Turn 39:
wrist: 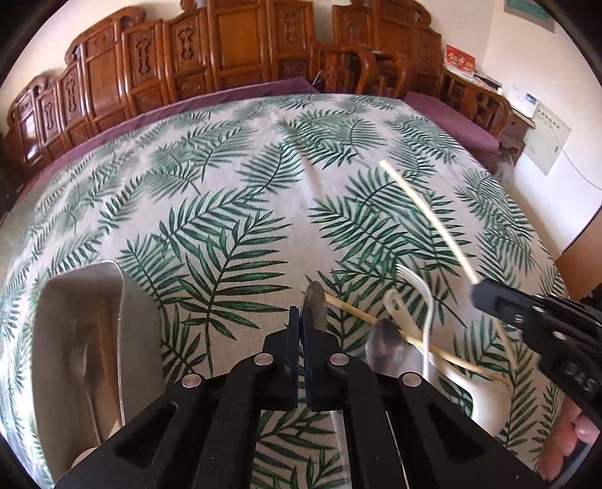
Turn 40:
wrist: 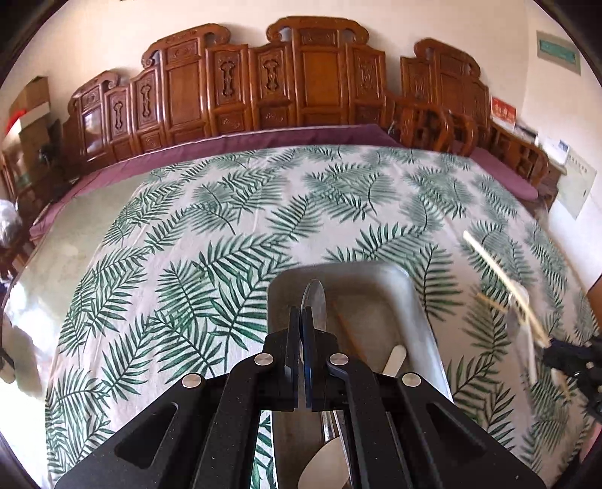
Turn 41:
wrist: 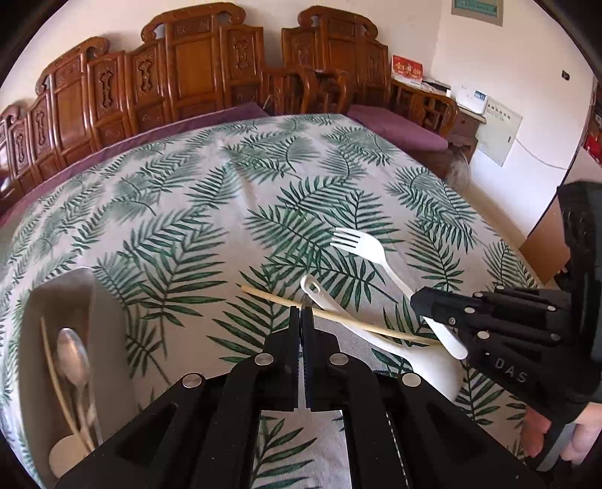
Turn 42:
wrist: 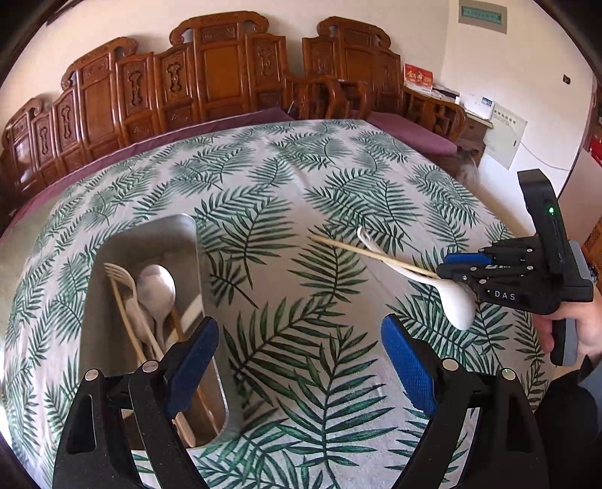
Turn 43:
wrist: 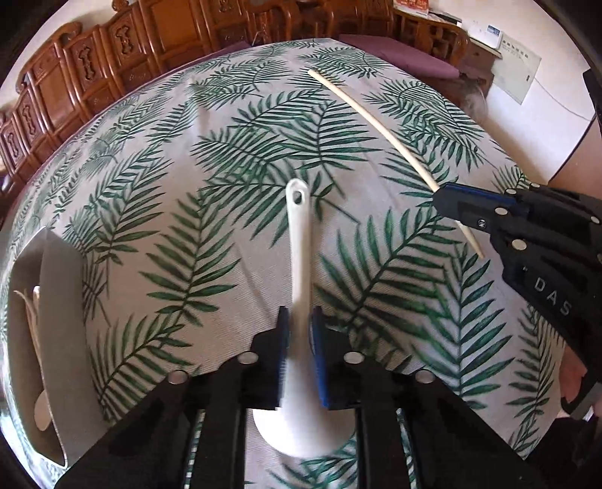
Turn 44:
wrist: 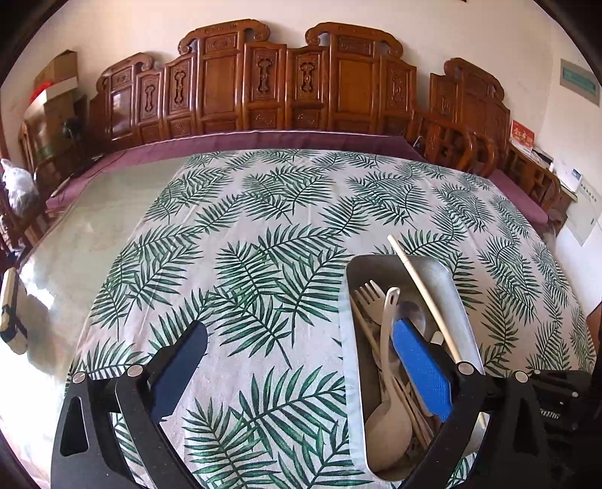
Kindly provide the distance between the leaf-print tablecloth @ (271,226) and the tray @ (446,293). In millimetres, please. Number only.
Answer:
252
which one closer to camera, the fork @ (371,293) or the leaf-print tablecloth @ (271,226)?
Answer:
fork
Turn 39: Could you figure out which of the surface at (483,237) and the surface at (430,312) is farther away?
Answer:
surface at (483,237)
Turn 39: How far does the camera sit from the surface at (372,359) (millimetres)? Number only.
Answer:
137
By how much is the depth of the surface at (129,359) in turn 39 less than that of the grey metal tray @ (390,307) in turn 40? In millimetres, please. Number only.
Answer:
124
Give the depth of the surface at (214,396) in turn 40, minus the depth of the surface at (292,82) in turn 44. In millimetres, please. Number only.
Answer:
-862
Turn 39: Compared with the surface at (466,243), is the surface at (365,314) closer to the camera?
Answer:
Yes
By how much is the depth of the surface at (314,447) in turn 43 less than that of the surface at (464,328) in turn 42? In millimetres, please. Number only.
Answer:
99
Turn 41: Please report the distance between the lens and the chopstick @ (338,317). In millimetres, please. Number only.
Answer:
179
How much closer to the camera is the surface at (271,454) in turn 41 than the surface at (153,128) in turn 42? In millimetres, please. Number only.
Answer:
763
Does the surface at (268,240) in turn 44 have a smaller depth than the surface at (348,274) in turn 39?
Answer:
No
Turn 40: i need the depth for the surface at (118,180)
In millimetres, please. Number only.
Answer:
764
